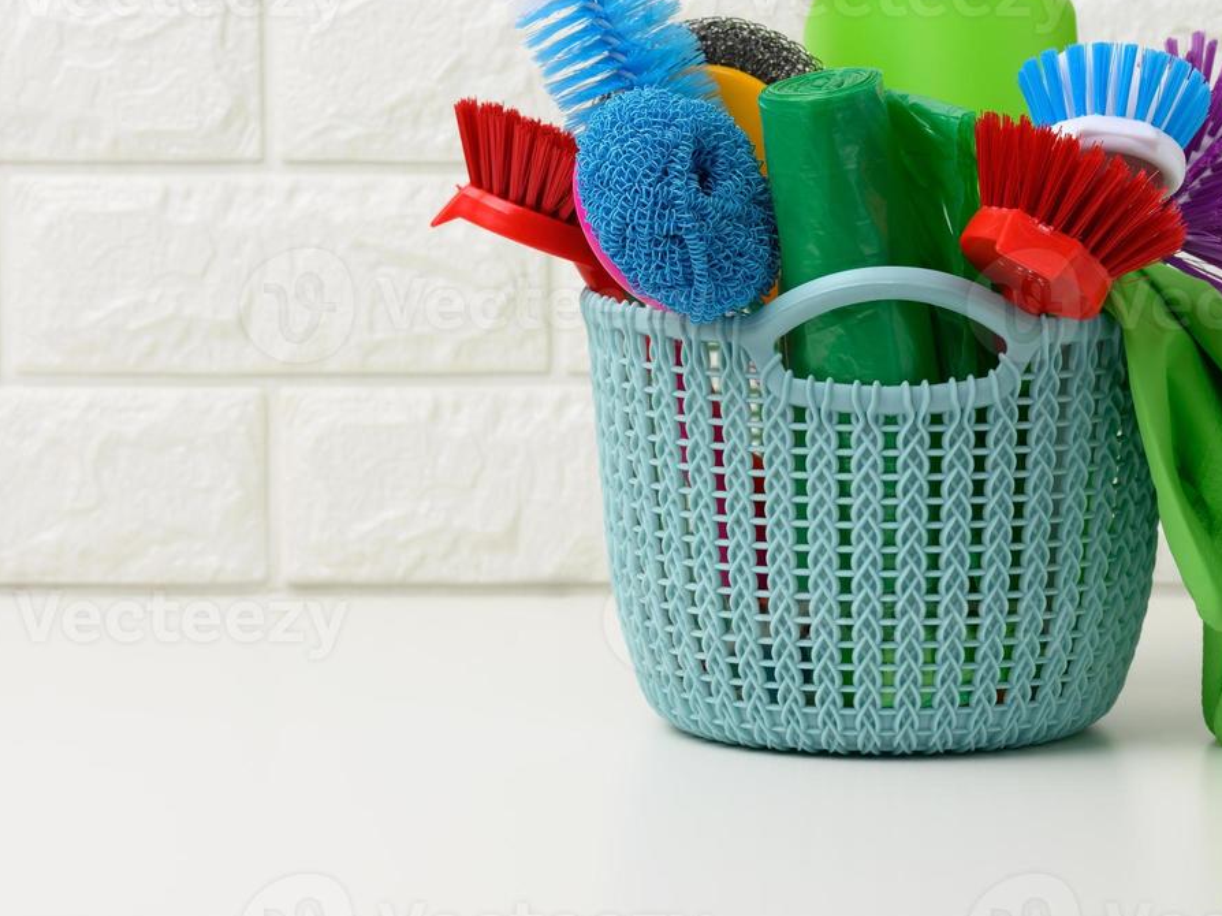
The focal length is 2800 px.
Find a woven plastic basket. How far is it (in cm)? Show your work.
Position in the image: (871, 529)
Edges: (606, 479), (1147, 573)
Apparent size = sqrt((1147 - 606)^2 + (573 - 479)^2) = 549 px
True size: about 18.2 cm
Depth = focal length * true size / apparent size = 2800 * 18.2 / 549 = 92.8 cm
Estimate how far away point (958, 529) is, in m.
0.912
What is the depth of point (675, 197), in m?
0.871
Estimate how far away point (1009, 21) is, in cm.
96.6
